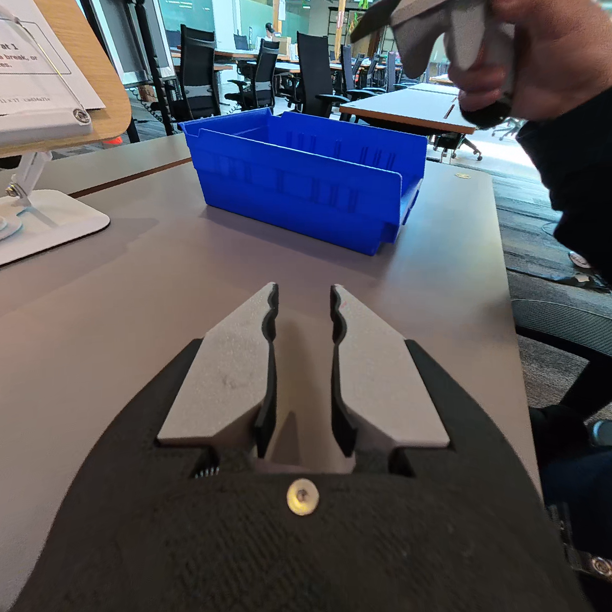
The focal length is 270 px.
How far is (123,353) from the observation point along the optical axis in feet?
0.68

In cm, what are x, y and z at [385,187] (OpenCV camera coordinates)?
(8.3, -12.1, 27.6)

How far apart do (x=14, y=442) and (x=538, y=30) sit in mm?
448

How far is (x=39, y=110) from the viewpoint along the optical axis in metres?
0.23

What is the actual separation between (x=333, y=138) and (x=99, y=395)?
1.564ft

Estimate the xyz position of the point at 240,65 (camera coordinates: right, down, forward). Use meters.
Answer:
(-0.845, -3.123, 3.548)

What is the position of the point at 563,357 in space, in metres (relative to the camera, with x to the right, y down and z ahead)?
(1.247, 0.250, 1.281)

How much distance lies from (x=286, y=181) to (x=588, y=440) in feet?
1.65

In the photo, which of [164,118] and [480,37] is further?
[164,118]

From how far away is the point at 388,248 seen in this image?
359 millimetres

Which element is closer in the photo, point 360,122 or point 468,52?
point 468,52

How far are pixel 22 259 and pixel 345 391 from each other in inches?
14.80

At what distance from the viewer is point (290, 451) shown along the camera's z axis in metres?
0.17

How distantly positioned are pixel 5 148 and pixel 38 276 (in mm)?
110

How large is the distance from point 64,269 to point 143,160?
1.178ft

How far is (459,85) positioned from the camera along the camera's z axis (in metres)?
0.25

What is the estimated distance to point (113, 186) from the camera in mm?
432

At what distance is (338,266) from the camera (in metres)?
0.32

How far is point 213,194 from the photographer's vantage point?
1.269 ft

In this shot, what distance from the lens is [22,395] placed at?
0.581 ft

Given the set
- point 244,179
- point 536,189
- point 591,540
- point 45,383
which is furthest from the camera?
point 536,189

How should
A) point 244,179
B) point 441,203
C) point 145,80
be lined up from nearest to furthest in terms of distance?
point 244,179 < point 441,203 < point 145,80

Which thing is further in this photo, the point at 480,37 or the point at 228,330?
the point at 480,37
